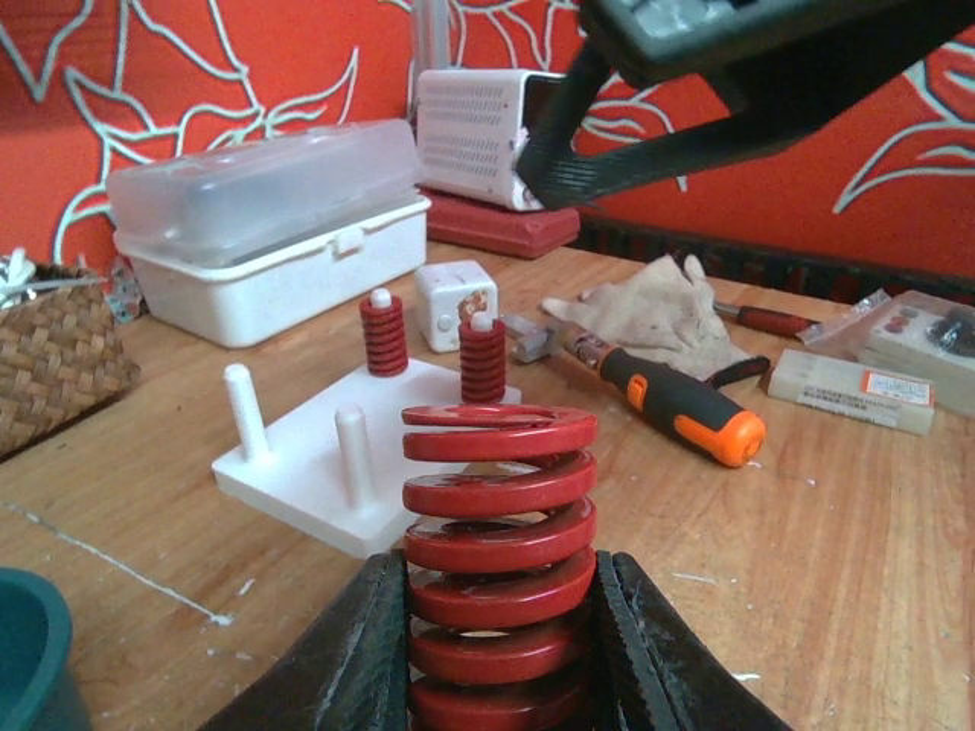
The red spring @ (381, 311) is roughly 2.7 cm across.
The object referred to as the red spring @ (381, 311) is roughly 6.1 cm long.
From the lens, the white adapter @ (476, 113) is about 67.0 cm away.
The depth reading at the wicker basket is 37.2 cm.
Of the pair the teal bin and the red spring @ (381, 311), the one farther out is the red spring.
